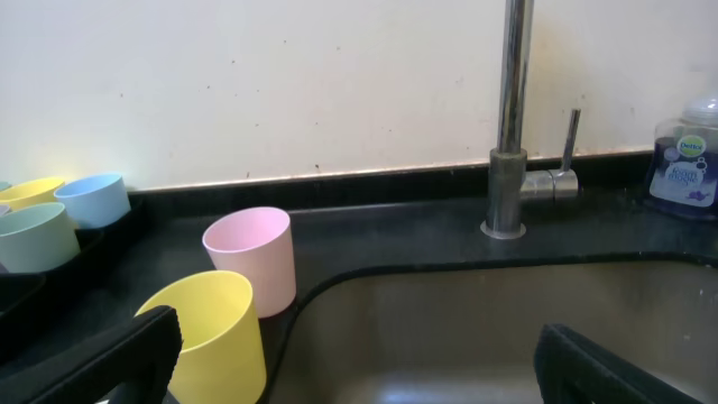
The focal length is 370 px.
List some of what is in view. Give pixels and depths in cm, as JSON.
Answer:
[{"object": "soap bottle", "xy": [686, 157], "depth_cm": 41.7}]

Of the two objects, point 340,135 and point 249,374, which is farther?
point 340,135

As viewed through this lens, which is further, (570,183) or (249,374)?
(570,183)

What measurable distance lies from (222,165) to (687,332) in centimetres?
57.6

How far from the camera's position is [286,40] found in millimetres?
452

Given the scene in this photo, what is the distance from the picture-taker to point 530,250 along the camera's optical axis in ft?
1.252

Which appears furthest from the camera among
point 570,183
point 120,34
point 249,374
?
point 120,34

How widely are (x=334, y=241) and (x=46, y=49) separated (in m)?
0.439

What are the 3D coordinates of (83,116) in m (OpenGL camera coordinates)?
(-0.374, 0.122, -0.498)

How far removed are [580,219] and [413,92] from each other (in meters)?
0.254

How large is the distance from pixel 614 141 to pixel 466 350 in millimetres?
350

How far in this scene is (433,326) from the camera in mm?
393

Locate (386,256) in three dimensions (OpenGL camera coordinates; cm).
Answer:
(3.2, -5.5, -39.6)

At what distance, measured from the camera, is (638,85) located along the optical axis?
46.6 centimetres

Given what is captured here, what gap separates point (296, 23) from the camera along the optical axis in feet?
1.454

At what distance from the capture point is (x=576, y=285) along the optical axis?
371mm

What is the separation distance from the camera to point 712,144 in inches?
15.86

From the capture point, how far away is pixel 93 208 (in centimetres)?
45.1
